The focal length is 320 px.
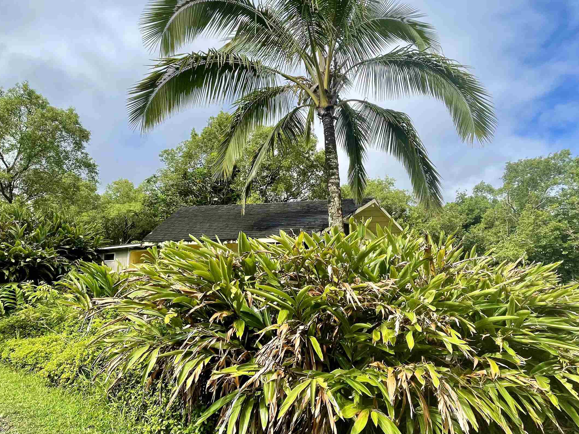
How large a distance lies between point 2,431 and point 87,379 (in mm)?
792

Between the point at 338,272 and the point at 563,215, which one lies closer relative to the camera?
the point at 338,272

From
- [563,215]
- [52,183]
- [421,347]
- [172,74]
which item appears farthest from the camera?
[563,215]

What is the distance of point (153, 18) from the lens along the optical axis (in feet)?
18.0

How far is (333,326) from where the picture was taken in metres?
2.38

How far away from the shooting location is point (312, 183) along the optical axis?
66.7ft

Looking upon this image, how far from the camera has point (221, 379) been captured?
2.30 metres

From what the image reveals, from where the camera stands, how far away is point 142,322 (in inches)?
98.5

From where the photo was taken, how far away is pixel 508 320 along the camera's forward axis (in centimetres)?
245

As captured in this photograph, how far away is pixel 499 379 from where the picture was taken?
7.36 ft

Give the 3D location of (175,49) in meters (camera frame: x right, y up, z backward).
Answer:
(-2.25, 3.26, -6.00)

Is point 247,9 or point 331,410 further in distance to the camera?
point 247,9

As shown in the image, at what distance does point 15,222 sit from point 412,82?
353 inches

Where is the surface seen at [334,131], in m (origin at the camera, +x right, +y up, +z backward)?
(0.87, 1.79, -6.88)

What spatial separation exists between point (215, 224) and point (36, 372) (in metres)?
9.59

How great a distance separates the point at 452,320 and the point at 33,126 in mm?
18408

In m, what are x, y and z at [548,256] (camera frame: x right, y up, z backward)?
(13.70, -2.07, -19.17)

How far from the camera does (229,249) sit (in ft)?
9.50

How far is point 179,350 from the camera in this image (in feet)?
7.62

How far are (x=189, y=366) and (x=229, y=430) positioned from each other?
465 mm

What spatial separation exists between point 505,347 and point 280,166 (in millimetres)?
17901

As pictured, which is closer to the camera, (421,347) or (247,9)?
(421,347)

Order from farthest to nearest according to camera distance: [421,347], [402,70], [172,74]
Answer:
[402,70], [172,74], [421,347]
